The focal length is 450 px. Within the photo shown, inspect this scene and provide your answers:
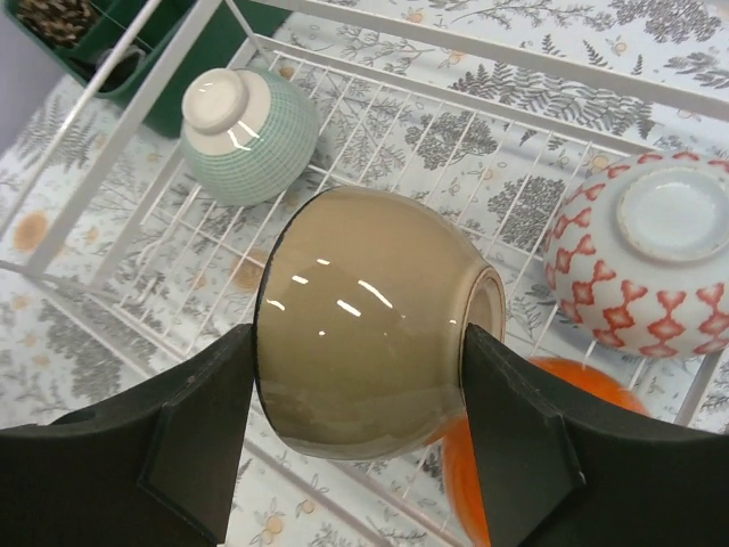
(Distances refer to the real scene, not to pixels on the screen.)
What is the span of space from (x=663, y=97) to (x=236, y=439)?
0.834 ft

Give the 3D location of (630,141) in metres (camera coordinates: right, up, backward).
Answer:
(0.160, 0.082, -0.267)

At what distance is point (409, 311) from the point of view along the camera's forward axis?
13.6 centimetres

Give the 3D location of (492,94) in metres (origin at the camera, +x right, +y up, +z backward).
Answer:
(0.104, 0.151, -0.364)

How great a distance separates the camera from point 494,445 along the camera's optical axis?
107 millimetres

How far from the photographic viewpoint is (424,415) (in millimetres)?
142

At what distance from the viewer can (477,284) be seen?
14.8cm

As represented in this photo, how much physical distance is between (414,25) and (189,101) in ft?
0.532

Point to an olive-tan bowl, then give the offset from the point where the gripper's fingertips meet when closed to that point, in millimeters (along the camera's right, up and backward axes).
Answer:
(366, 319), offset (2, 7, 14)

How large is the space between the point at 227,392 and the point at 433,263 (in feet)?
0.240

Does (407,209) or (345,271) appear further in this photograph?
(407,209)

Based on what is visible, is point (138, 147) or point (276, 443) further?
point (138, 147)

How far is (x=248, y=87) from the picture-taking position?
0.315m

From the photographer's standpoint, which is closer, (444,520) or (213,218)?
(444,520)

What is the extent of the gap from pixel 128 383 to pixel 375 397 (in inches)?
13.14

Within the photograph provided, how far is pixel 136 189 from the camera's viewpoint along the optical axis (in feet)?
1.466

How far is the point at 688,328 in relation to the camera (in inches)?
8.25

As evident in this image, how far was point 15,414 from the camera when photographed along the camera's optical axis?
1.362ft

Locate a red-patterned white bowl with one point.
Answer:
[655,251]

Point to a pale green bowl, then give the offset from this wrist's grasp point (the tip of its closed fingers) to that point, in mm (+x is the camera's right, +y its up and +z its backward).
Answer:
(245, 131), offset (-81, 121, -159)
